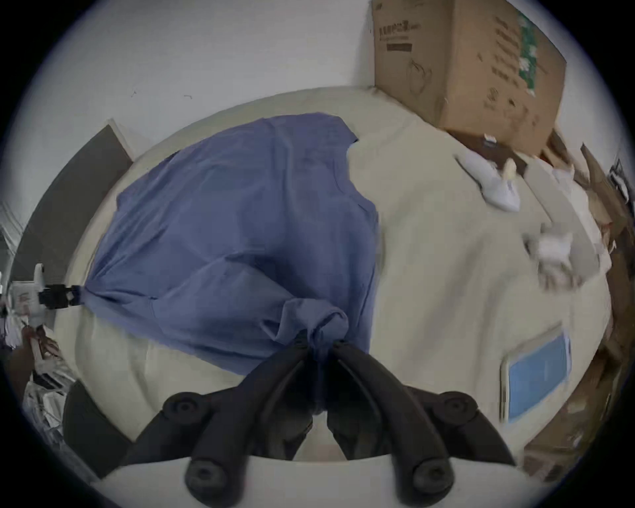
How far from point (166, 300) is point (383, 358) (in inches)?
8.68

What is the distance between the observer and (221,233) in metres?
0.19

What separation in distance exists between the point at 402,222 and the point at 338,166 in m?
0.12

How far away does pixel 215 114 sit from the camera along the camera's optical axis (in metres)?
0.67

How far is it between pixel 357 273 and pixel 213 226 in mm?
172

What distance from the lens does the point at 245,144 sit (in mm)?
272

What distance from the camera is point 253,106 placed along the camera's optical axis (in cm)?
56.9

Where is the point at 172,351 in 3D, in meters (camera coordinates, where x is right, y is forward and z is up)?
(-0.149, 0.137, -0.100)

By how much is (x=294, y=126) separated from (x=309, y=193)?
0.625 ft

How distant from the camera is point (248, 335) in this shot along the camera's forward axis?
13.9 centimetres

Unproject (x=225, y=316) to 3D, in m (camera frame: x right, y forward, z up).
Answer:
(-0.080, 0.146, -0.054)

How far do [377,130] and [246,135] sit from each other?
0.828ft

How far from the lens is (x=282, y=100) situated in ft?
1.84

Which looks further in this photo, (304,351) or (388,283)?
(388,283)

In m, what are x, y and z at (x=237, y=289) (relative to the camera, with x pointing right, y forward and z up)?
(-0.071, 0.156, -0.031)

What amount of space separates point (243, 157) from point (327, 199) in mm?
165

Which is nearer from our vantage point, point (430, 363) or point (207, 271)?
point (430, 363)

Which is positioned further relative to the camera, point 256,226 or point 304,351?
point 256,226

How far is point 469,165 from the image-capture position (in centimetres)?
21.7

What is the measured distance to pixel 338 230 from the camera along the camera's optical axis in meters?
0.18

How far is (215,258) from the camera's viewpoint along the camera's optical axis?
7.05 inches

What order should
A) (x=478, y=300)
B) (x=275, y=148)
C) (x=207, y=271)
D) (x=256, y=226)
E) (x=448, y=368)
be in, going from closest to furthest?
(x=448, y=368), (x=478, y=300), (x=207, y=271), (x=256, y=226), (x=275, y=148)

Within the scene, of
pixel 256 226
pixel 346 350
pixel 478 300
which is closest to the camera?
pixel 346 350
